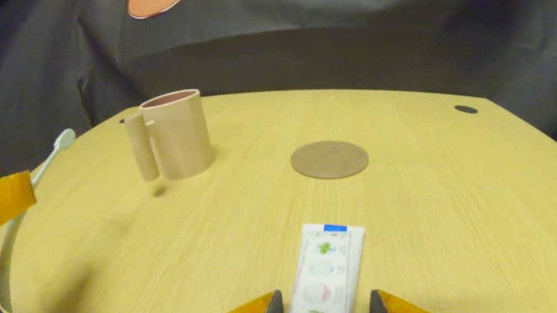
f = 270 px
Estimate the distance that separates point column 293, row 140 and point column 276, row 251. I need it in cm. ~22.5 cm
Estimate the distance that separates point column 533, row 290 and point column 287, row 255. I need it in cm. ~20.7 cm
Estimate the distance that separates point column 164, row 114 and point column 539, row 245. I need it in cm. ~42.1 cm
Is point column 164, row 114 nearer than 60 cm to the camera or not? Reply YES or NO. YES
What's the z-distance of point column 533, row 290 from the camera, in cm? Close to 9.9 cm.
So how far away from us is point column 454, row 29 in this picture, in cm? I'd say 45.9 cm.
